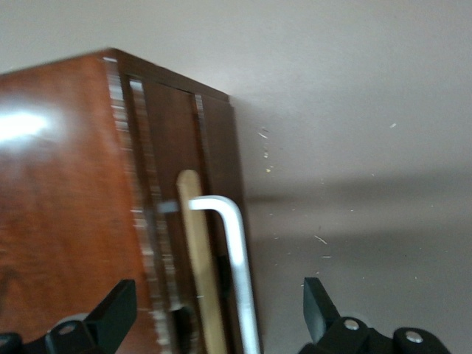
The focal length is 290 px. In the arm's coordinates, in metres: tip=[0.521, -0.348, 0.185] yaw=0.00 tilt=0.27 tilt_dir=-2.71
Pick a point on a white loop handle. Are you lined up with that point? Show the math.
White loop handle: at (240, 265)
Going straight down, the gripper lands at: (236, 259)
Error right in the picture ≈ 0.003 m
Error up in the picture ≈ -0.005 m
Picture right, in the arm's axes = (cos(yaw), sin(yaw)) = (cos(0.00), sin(0.00)) = (1.000, 0.000)
Picture up, in the arm's axes = (-sin(yaw), cos(yaw)) = (0.000, 1.000)
Move = error right × picture right + error up × picture up = 0.003 × (1.000, 0.000) + (-0.005) × (0.000, 1.000) = (0.003, -0.005) m
Target = tip + move = (0.521, -0.348) + (0.003, -0.005) = (0.524, -0.353) m
Distance to move = √(0.003² + (-0.005)²) = 0.006 m
Lined up (within 0.02 m)? 0.006 < 0.02, so yes
